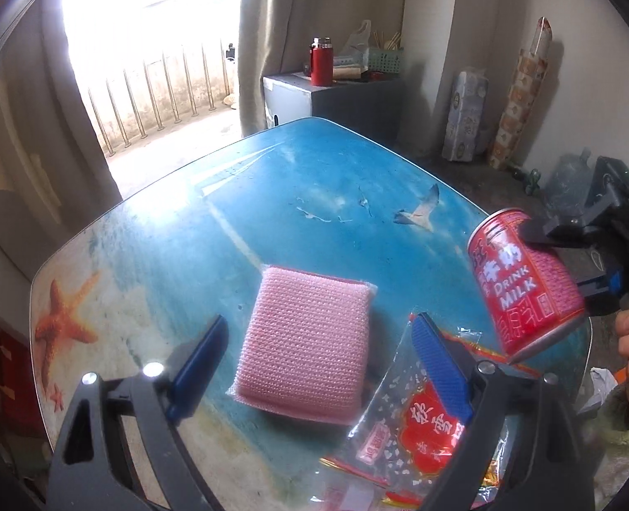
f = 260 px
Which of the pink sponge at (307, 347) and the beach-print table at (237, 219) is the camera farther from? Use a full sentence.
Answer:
Comparing the beach-print table at (237, 219) and the pink sponge at (307, 347), the more distant object is the beach-print table.
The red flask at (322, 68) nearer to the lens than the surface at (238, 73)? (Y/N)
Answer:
Y
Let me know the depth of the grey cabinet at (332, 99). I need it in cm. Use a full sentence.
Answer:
The depth of the grey cabinet at (332, 99) is 78.8cm.
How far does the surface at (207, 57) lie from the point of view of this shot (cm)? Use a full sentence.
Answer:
Along the camera's viewing axis, the surface at (207, 57) is 135.8cm out.
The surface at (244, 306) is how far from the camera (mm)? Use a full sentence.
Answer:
The range from the camera to the surface at (244, 306) is 208mm.
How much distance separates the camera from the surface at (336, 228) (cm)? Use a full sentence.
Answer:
The surface at (336, 228) lies at roughly 26.0cm from the camera.
